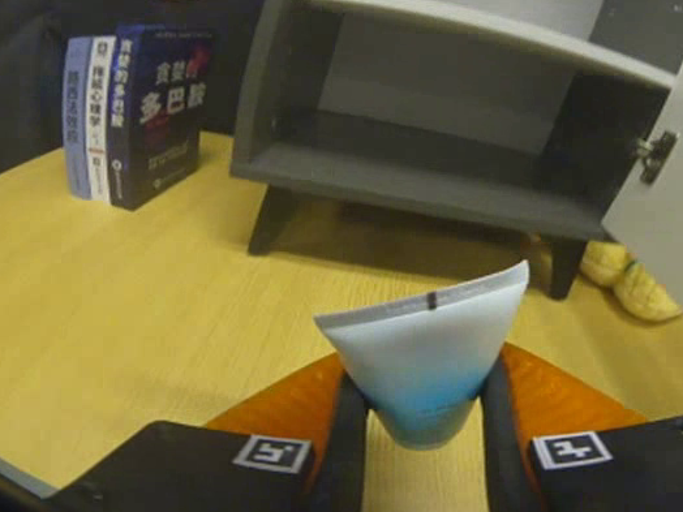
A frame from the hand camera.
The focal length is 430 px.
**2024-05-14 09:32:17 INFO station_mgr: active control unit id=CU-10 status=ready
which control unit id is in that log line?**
The control unit id is CU-10.

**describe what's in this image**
A gripper with orange and black fingers holds a white and blue tube over a wooden table, with a small open grey cabinet and some upright books behind it.

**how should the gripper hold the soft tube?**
gently, without squeezing hard

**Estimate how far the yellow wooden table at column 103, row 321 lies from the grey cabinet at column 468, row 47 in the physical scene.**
601 millimetres

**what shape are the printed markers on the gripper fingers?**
square

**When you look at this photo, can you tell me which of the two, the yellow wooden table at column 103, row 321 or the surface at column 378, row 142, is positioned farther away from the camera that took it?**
The surface at column 378, row 142

